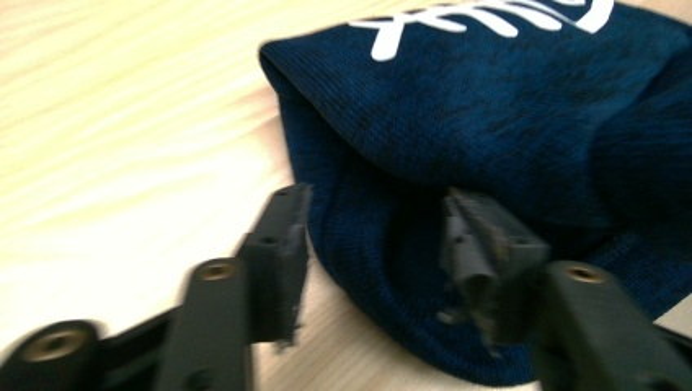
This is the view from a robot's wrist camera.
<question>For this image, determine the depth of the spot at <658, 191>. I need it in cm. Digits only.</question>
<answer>7.7</answer>
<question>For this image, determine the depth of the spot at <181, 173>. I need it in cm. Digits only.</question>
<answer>15.6</answer>
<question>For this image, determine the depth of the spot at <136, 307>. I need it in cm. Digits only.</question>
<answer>12.7</answer>
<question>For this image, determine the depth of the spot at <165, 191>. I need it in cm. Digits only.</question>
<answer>15.1</answer>
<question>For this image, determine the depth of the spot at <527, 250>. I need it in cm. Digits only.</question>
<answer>7.0</answer>
